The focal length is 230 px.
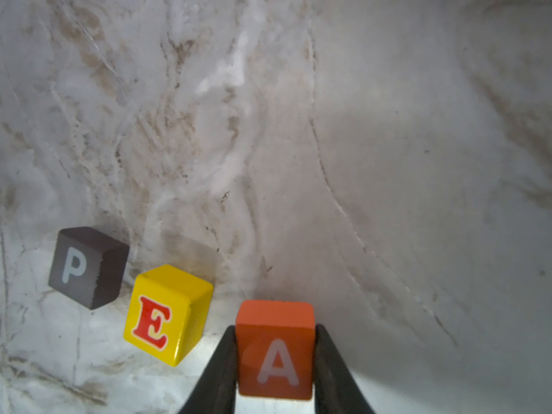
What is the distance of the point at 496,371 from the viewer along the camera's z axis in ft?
0.281

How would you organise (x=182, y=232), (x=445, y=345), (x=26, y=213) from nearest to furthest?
(x=445, y=345), (x=182, y=232), (x=26, y=213)

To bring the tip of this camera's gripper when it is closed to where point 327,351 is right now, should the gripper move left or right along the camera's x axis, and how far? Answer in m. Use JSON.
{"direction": "right", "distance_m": 0.017}

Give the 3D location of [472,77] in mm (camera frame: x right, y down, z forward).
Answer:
(73, -45, 85)

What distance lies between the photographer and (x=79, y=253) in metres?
0.112

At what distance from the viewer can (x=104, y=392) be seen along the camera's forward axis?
0.129m

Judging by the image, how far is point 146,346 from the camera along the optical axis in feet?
0.325

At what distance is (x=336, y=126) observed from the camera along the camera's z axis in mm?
97

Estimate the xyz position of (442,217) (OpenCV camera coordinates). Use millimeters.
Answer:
(64, 4, 89)

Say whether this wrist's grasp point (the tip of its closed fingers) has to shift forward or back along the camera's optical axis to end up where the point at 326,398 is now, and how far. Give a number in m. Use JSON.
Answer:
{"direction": "back", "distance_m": 0.023}

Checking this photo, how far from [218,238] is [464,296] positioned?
0.103 meters

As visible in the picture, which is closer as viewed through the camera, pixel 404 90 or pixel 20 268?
pixel 404 90

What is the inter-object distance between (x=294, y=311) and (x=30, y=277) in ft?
0.537

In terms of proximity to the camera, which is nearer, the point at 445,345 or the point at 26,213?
the point at 445,345

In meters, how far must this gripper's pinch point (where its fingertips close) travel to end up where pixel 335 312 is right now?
0.026

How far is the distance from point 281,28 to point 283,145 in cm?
4.8

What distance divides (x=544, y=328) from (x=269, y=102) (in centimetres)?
13.0

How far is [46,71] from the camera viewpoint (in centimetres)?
13.5

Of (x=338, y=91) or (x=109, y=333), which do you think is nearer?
(x=338, y=91)

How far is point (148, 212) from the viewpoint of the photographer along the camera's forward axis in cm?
12.0

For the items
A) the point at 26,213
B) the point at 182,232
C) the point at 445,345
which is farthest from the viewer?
the point at 26,213

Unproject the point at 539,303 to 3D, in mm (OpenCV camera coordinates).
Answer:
(93, 32, 82)

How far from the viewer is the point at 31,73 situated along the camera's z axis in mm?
138

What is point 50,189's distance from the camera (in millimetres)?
136

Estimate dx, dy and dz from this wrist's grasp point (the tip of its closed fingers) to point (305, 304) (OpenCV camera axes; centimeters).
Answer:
(1.1, -1.2, 0.1)

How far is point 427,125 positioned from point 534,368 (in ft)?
0.296

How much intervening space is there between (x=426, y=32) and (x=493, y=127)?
0.041m
